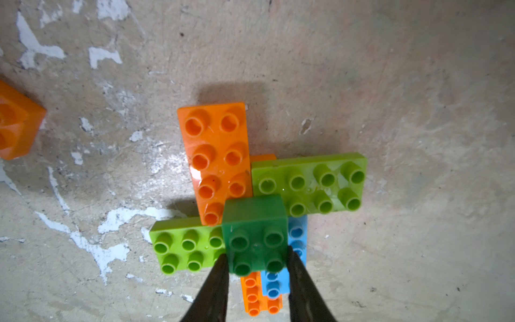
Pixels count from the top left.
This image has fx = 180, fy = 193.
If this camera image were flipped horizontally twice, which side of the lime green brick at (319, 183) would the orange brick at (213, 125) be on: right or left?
left
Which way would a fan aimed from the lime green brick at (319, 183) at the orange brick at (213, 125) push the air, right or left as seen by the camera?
left
